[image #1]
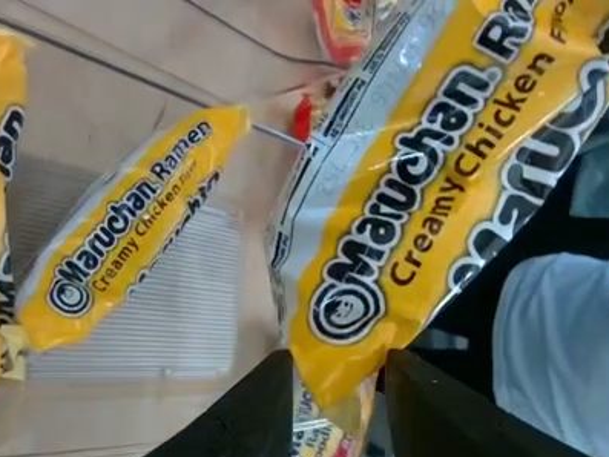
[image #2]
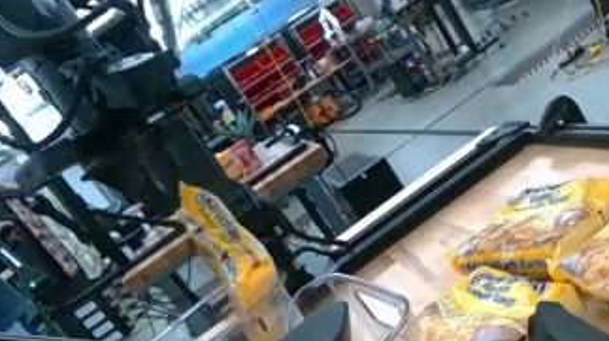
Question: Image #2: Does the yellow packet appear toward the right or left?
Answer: right

